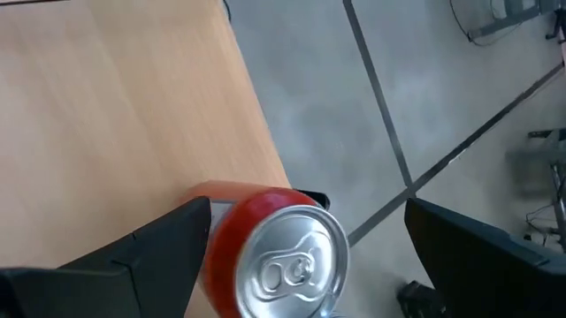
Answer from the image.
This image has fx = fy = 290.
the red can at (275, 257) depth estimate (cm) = 10.7
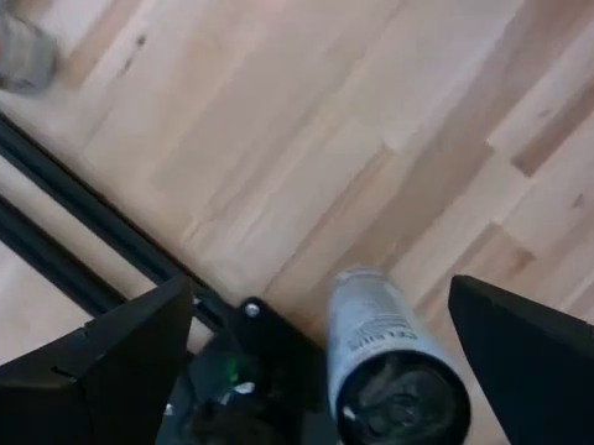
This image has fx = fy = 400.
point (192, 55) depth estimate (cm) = 30.3
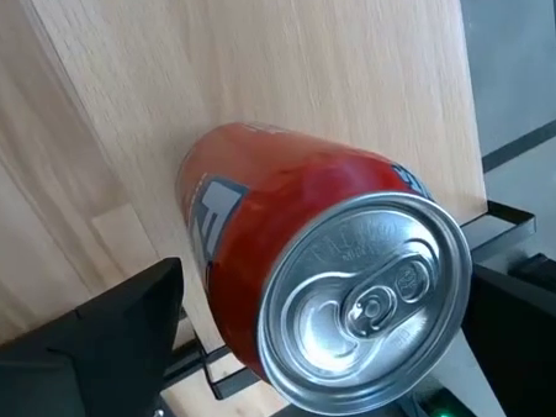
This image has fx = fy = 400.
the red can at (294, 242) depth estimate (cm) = 8.0
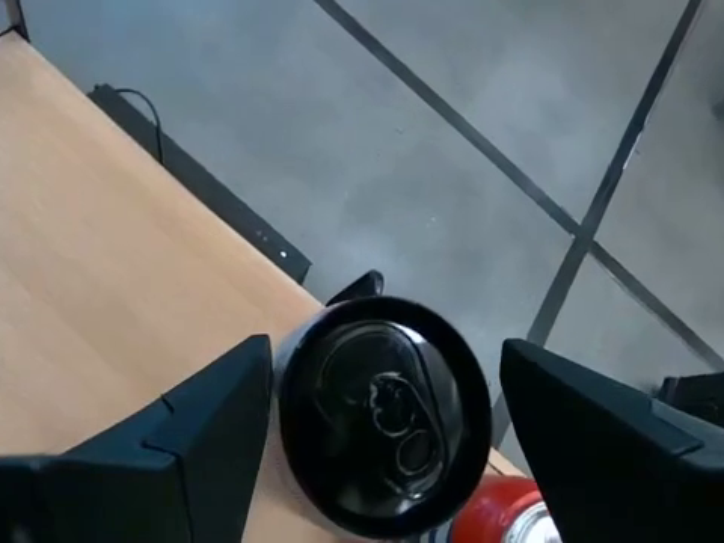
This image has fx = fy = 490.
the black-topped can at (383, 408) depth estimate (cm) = 11.1
